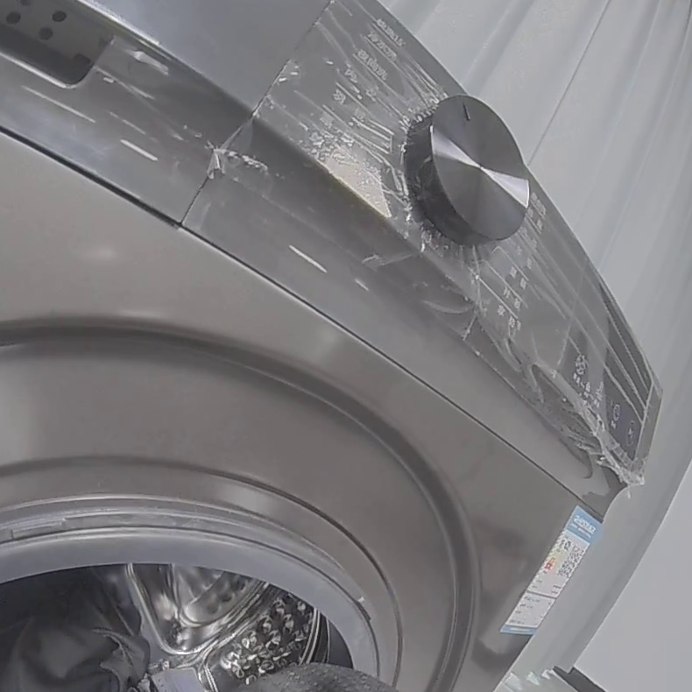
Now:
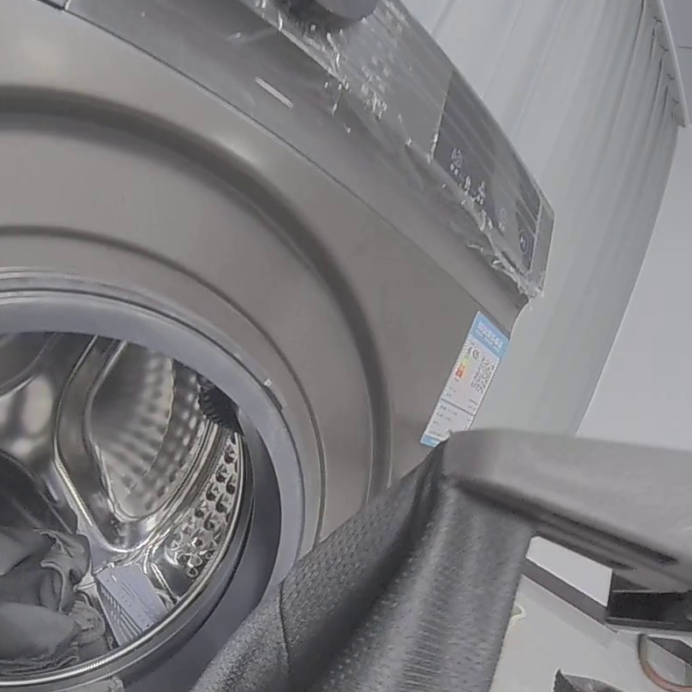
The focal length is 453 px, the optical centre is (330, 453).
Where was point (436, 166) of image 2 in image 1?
[560, 380]
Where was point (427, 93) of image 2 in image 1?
[560, 298]
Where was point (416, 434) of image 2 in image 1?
[498, 624]
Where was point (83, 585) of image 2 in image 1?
[138, 687]
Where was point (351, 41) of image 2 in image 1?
[492, 254]
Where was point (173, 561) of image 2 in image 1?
[226, 667]
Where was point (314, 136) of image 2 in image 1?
[441, 363]
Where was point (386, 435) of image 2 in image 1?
[467, 627]
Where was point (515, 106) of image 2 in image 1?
[612, 222]
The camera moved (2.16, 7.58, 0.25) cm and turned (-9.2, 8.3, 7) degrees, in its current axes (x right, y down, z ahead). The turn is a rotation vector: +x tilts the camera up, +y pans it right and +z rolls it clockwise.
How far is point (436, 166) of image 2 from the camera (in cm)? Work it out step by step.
In image 1: (560, 380)
Lens distortion: too large to triangulate
Estimated depth ≈ 23.3 cm
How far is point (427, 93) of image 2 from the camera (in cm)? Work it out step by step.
In image 1: (560, 298)
Lens distortion: too large to triangulate
Estimated depth ≈ 21.6 cm
